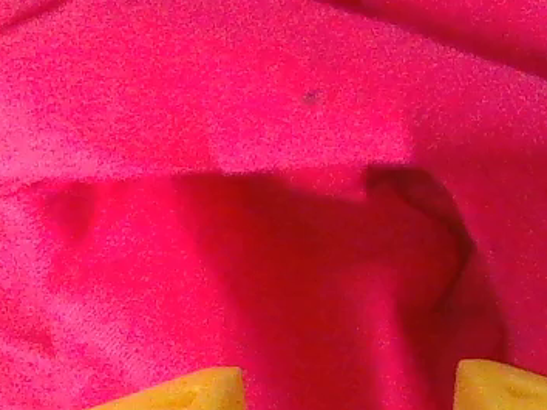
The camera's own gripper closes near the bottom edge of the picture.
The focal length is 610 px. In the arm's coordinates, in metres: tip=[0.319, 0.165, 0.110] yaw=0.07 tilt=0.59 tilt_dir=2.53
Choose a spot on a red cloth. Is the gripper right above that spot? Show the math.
Red cloth: at (167, 124)
Spot straight below the gripper: (503, 253)
Gap right in the picture: about -0.031 m
Gap up in the picture: about 0.041 m
Picture right, in the arm's axes = (cos(yaw), sin(yaw)) = (cos(0.07), sin(0.07)) = (0.998, 0.070)
Picture up, in the arm's axes = (-sin(yaw), cos(yaw)) = (-0.070, 0.998)
Move = gap right * picture right + gap up * picture up = -0.031 * (0.998, 0.070) + 0.041 * (-0.070, 0.998) = (-0.034, 0.039) m
Target = tip + move = (0.319, 0.165) + (-0.034, 0.039) = (0.285, 0.204) m
Length of the move = sqrt((-0.034)^2 + 0.039^2) = 0.052 m
Lined up (within 0.02 m)? 0.052 >= 0.02, so no
